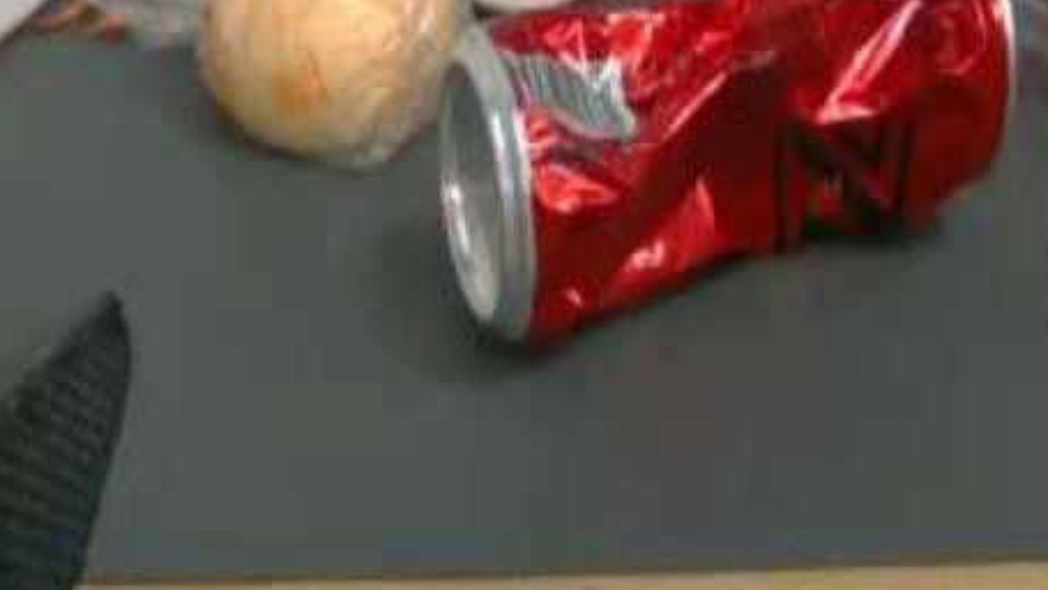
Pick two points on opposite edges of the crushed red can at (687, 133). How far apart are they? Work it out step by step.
Actual size ≈ 14.0 cm
Edges: (443, 202), (1013, 42)
Apparent size = √((1013 - 443)² + (202 - 42)²) = 592 px
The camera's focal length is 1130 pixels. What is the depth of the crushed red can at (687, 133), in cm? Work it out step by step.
Depth = focal length · actual size / apparent size = 1130 · 14.0 / 592 = 26.7 cm
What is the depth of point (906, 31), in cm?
27.1
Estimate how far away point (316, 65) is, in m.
0.32
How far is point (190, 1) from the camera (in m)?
0.38
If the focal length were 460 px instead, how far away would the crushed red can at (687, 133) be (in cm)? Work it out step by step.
Depth = focal length · actual size / apparent size = 460 · 14.0 / 592 = 10.9 cm
